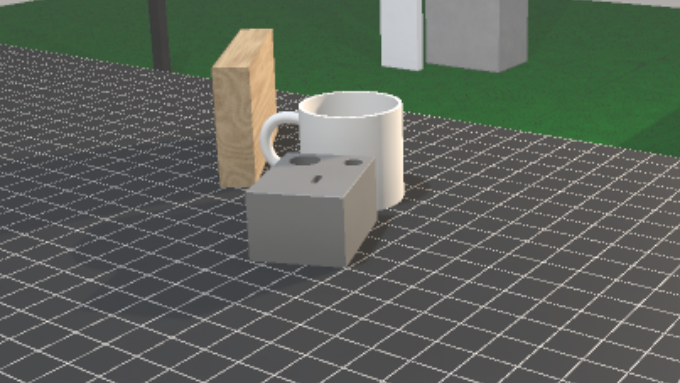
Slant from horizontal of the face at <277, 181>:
0 degrees
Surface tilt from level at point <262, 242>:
90 degrees
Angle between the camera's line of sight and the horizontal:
20 degrees
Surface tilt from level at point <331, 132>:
90 degrees
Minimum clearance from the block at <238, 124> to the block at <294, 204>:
8 centimetres
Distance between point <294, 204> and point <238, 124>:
18 centimetres
